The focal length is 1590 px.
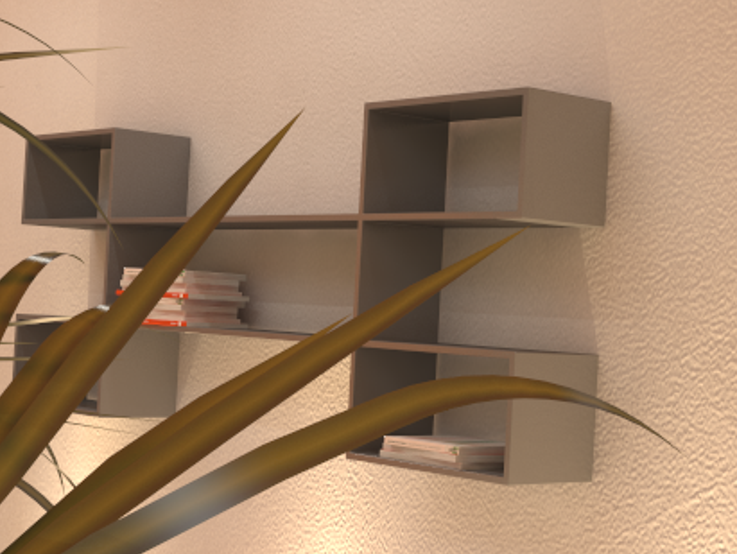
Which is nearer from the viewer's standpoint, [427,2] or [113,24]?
[427,2]

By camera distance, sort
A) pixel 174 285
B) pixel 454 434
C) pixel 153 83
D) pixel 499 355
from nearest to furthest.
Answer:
pixel 499 355 → pixel 454 434 → pixel 174 285 → pixel 153 83

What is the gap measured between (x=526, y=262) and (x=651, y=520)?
0.63m

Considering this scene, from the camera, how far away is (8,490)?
3.57 feet

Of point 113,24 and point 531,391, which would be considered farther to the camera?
point 113,24

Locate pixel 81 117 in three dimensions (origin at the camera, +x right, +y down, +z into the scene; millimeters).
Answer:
(-893, -496, 4911)

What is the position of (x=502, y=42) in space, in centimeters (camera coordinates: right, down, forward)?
(30, -53, 358)

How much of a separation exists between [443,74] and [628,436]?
0.98m

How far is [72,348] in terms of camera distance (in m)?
1.23

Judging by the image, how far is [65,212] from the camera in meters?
4.74

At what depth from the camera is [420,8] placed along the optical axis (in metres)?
3.78

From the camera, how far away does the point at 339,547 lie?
3.90 m

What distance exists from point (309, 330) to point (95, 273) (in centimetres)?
104

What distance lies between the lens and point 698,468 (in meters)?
3.12

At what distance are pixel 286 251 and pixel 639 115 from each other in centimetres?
117

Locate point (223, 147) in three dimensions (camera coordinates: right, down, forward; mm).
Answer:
(-399, -354, 4346)

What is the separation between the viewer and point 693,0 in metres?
3.19

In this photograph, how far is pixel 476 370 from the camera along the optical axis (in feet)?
11.8

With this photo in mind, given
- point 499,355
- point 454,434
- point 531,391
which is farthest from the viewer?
point 454,434

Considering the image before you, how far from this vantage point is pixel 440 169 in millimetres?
3672

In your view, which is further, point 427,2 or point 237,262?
point 237,262

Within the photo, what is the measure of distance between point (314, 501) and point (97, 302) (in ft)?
3.82

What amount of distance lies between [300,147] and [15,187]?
4.88 feet
